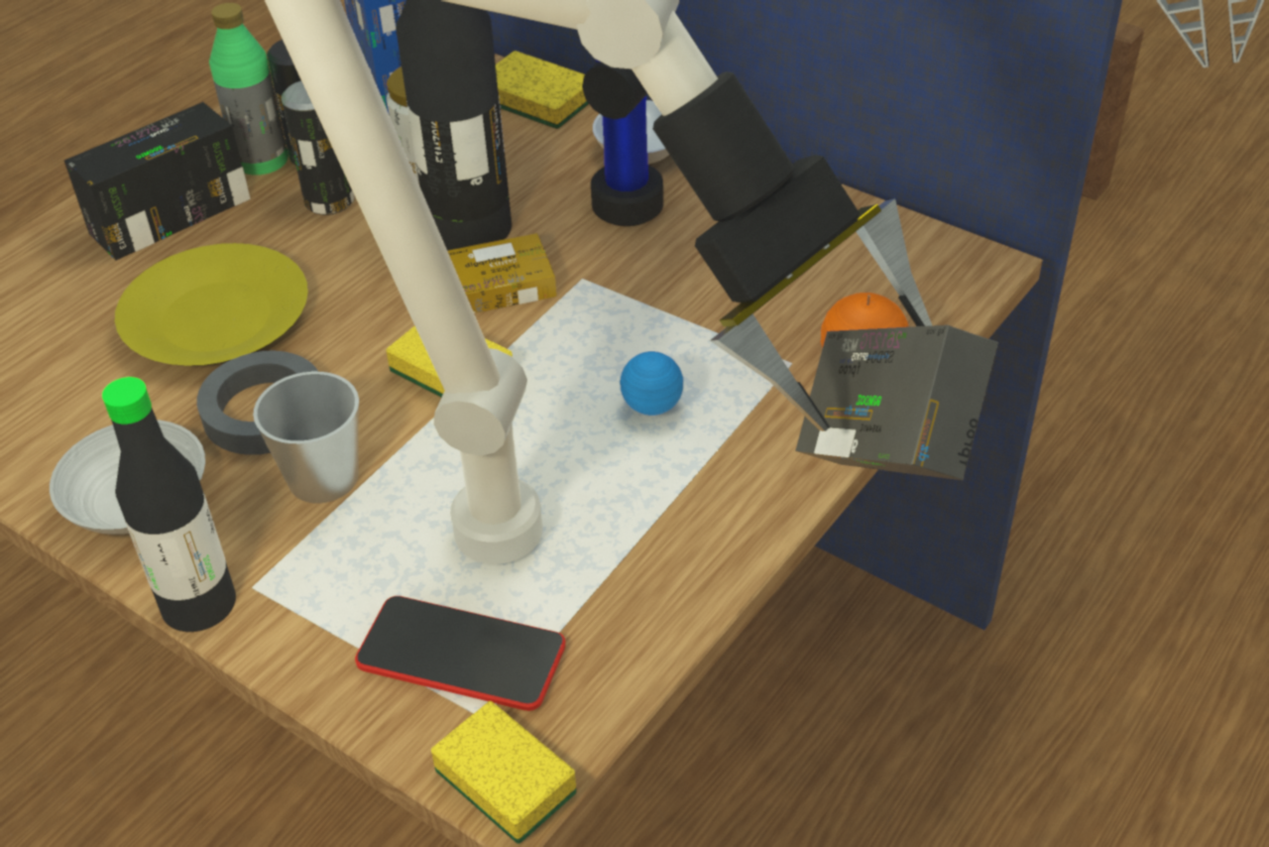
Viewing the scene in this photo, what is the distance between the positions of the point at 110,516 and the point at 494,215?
47.7 cm

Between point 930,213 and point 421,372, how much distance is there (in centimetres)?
57.2

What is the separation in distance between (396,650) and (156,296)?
1.702 ft

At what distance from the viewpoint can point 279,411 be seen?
1306 millimetres

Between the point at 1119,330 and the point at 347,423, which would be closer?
the point at 347,423

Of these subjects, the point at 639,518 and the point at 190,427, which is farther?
the point at 190,427

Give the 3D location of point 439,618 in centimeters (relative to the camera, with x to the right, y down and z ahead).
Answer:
(-15.2, 15.2, 120.6)

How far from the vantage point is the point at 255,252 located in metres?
1.533

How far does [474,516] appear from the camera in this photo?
1243 millimetres

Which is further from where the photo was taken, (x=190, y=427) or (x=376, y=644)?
(x=190, y=427)

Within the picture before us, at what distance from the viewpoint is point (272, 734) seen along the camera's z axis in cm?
187.4

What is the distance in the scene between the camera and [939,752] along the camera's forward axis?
6.000ft

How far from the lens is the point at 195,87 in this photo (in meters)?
2.937

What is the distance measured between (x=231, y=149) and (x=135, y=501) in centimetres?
57.7

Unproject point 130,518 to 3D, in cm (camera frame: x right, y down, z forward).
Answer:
(-36.9, 6.9, 113.0)

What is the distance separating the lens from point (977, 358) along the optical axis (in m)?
0.996

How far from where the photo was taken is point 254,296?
1509mm
